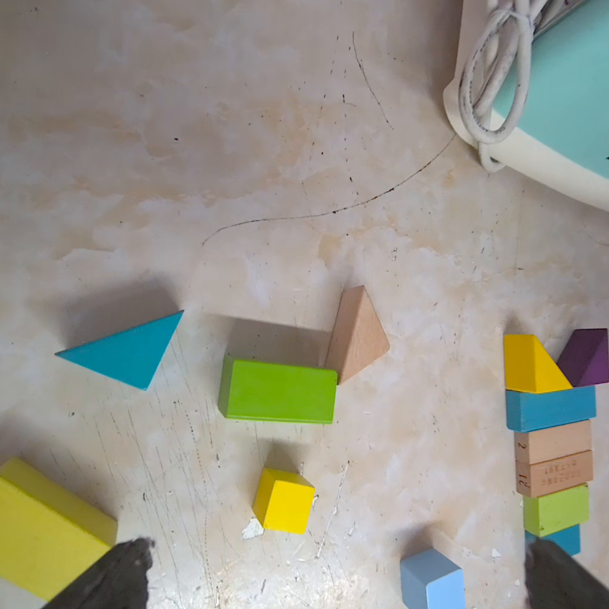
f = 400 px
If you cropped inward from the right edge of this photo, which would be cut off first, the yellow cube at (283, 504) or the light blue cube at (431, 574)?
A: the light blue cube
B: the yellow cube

A

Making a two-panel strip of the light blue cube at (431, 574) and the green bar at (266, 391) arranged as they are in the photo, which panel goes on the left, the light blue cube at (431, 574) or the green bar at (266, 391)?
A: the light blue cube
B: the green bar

B

